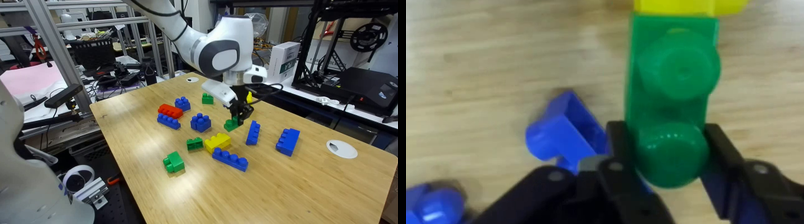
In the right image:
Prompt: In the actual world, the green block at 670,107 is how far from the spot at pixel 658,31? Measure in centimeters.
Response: 2.9 cm

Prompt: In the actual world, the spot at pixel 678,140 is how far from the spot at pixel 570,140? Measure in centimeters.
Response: 10.5 cm

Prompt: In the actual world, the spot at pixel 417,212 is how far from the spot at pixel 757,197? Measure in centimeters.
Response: 23.2 cm

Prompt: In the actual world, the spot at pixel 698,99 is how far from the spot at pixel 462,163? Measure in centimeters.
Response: 19.2 cm

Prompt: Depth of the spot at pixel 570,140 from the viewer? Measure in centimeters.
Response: 24.3 cm

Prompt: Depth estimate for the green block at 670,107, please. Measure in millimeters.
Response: 158 mm

